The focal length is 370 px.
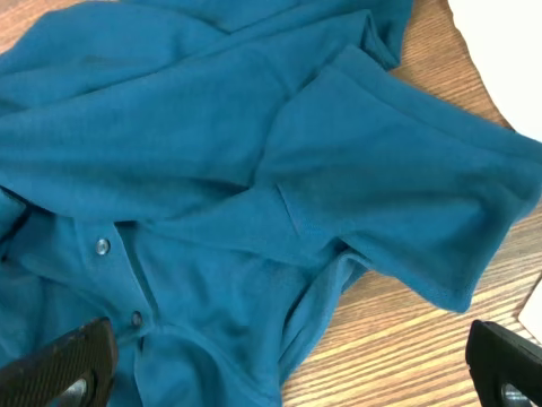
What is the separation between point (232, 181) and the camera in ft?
0.905

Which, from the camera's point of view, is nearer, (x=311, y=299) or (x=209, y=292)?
(x=311, y=299)

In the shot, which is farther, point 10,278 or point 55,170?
point 10,278

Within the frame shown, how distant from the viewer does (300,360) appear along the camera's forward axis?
25.6 centimetres

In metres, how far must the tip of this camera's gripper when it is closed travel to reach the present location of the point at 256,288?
0.179

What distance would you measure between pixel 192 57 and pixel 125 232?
0.458 ft

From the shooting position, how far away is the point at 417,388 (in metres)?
0.250

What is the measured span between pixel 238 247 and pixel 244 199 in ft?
0.109

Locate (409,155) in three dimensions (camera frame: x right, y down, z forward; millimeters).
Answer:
(96, -33, 246)

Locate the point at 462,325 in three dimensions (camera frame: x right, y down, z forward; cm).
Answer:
(13.4, 8.5, 24.6)

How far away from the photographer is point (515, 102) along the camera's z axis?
0.244 m

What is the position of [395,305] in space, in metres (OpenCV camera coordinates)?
(0.090, 0.073, 0.256)

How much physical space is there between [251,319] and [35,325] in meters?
0.172

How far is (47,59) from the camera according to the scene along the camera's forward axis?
30.4 cm

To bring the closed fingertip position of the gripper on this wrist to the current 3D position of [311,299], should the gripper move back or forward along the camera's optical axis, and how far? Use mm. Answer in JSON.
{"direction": "forward", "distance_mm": 159}

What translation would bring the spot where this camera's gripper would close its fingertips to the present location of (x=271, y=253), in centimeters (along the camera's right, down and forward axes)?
(-0.6, 0.0, 15.8)

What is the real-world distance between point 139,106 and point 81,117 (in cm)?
4.2

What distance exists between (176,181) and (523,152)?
0.242 meters

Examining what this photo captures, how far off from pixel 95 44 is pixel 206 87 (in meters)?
0.108

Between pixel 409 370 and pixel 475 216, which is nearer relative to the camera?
pixel 475 216

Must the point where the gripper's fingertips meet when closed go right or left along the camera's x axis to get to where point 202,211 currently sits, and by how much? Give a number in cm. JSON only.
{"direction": "left", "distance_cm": 5.4}

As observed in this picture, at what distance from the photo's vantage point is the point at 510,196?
225mm

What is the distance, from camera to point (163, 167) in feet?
0.919

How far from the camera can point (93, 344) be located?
87mm

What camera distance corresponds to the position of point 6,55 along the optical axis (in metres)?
0.307

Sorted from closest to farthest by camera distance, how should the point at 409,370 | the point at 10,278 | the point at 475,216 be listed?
the point at 475,216 → the point at 409,370 → the point at 10,278

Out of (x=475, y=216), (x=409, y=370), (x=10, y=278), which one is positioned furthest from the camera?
(x=10, y=278)
